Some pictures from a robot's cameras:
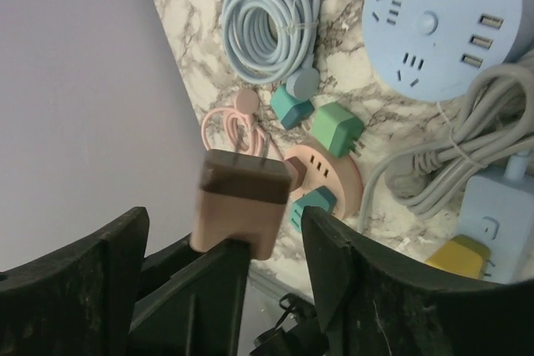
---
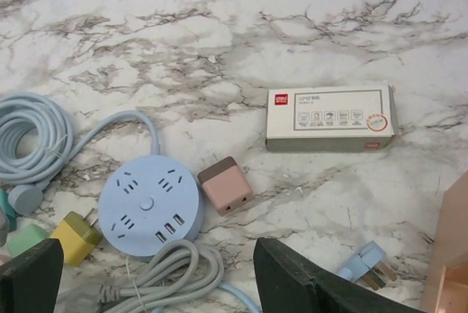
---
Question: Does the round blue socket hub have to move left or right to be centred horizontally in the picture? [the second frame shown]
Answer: right

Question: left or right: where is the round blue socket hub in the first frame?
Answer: right

